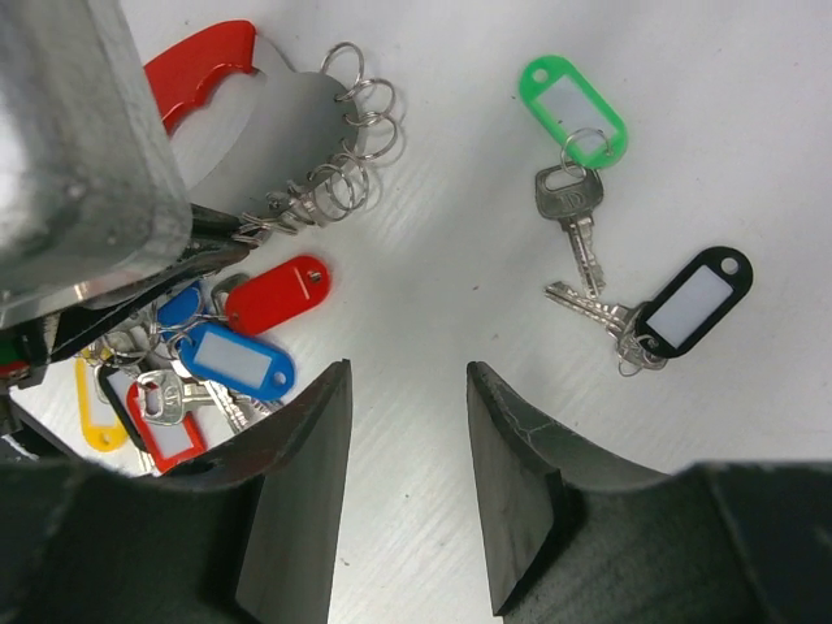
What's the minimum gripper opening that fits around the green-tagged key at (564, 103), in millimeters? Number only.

22

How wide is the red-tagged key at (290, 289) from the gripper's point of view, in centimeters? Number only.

2.1

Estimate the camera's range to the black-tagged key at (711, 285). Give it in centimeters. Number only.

18.4

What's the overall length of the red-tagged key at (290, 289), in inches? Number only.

1.9

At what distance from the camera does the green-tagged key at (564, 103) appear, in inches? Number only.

7.5

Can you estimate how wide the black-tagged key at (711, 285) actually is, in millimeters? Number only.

22

